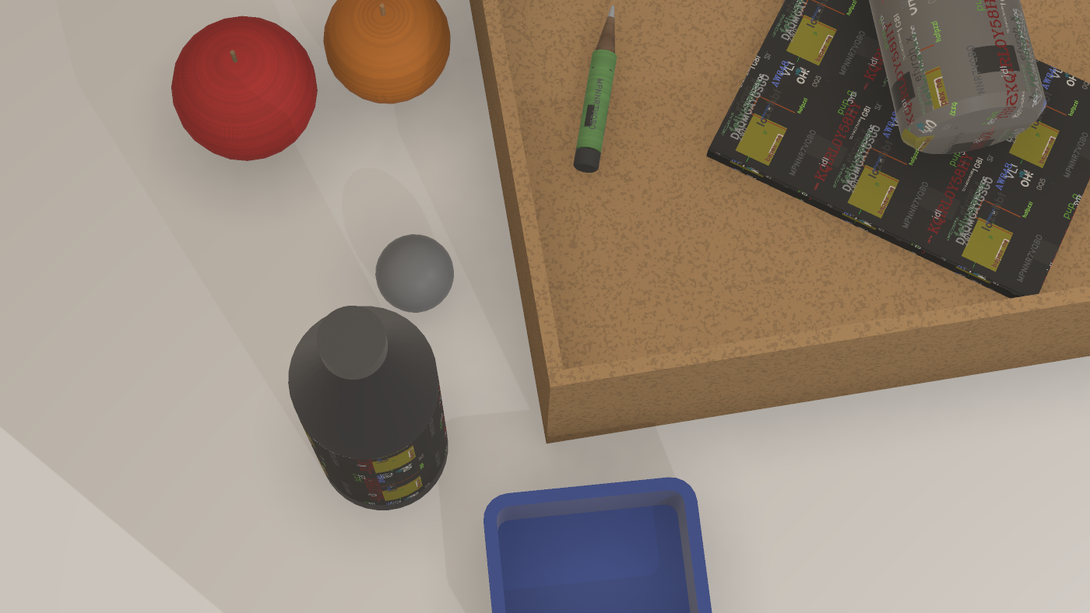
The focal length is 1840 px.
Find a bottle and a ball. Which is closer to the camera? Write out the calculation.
Bottle: at (370, 405), depth ≈ 82.6 cm
Ball: at (414, 273), depth ≈ 98.1 cm
Compare the depths: 82.6 < 98.1
Answer: bottle
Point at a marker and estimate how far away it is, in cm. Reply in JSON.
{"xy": [596, 99], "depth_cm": 103.9}
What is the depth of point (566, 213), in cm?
103.4
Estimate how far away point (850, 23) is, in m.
1.061
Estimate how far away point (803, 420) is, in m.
1.003
